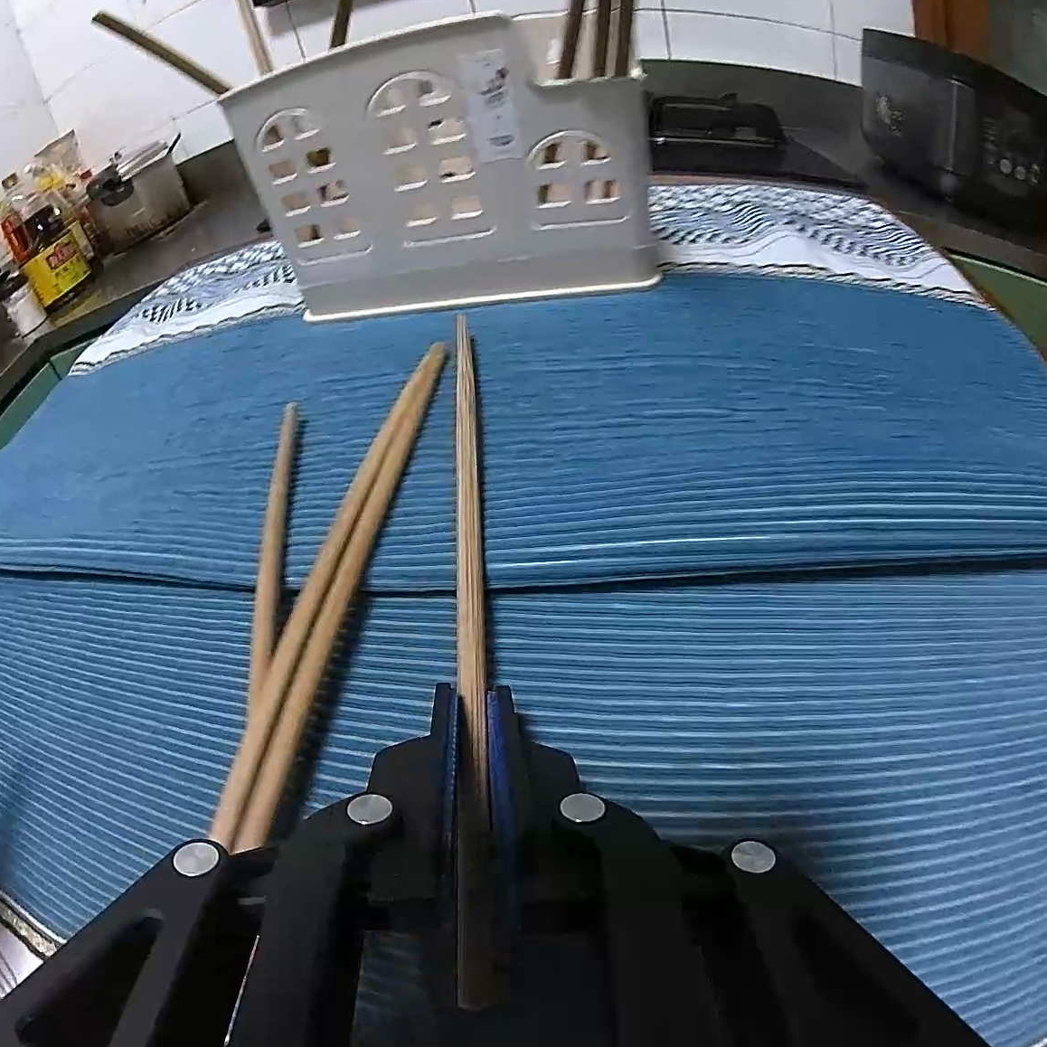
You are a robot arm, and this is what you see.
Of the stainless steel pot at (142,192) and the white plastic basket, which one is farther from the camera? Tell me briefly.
Probably the stainless steel pot.
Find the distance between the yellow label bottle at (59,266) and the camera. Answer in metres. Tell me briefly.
It's about 0.678 metres away.
